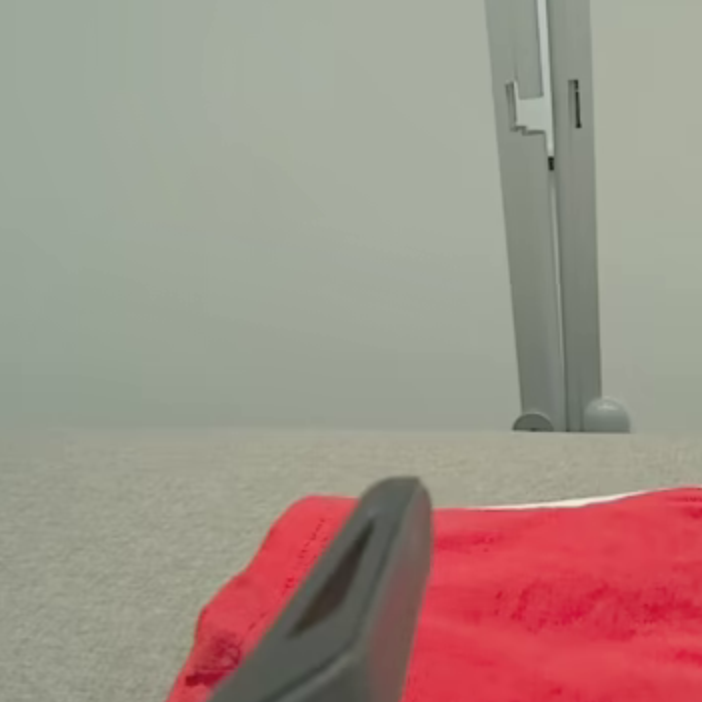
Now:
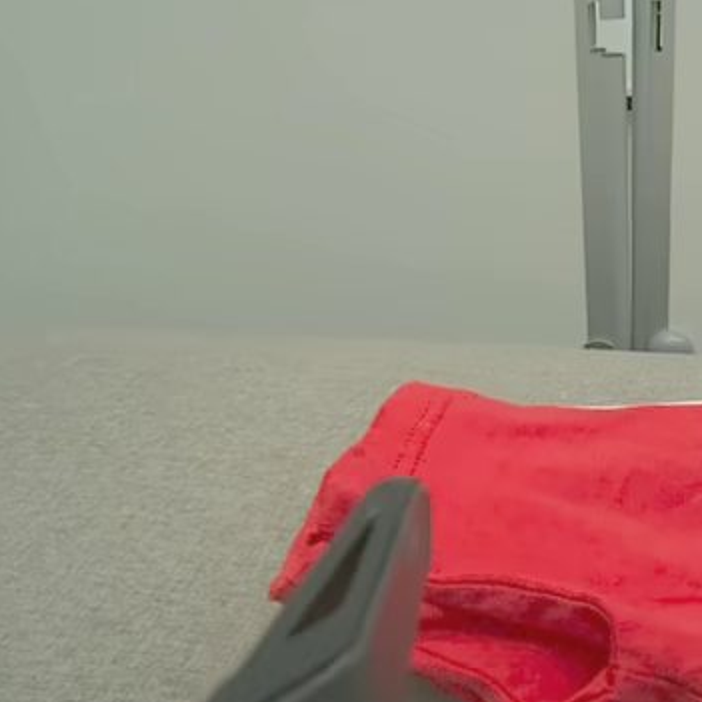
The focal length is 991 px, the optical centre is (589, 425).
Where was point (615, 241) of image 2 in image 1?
[543, 312]
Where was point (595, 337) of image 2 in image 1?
[527, 409]
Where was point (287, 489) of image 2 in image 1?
[189, 602]
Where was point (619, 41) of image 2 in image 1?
[538, 118]
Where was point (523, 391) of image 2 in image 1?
[438, 483]
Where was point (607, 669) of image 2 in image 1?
out of view
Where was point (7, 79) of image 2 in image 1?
out of view
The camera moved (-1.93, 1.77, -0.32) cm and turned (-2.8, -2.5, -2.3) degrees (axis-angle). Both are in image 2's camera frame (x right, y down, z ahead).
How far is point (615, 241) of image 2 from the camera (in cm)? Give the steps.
In image 1: (543, 312)
Lens distortion: small
Corrected for the turn = (543, 312) rotated by (2.8, 2.5, 2.3) degrees = (592, 262)
Shift in x = 592 - 615 = -23 px
Pixels from centre = 592 - 589 = 3 px
Depth = (focal length * move right - pixels from centre * move ahead) / shift = (991 * (-1.93) - 3 * (-0.32)) / (-23) = (-1912.63 - (-0.96)) / (-23) = -1911.67 / (-23) = 83.1 cm
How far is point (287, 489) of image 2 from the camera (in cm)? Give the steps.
In image 1: (189, 602)
Lens distortion: small
Corrected for the turn = (189, 602) rotated by (2.8, 2.5, 2.3) degrees = (235, 535)
Shift in x = 235 - 287 = -52 px
Pixels from centre = 235 - 589 = -354 px
Depth = (focal length * move right - pixels from centre * move ahead) / shift = (991 * (-1.93) - (-354) * (-0.32)) / (-52) = (-1912.63 - 113.28) / (-52) = -2025.91 / (-52) = 39.0 cm
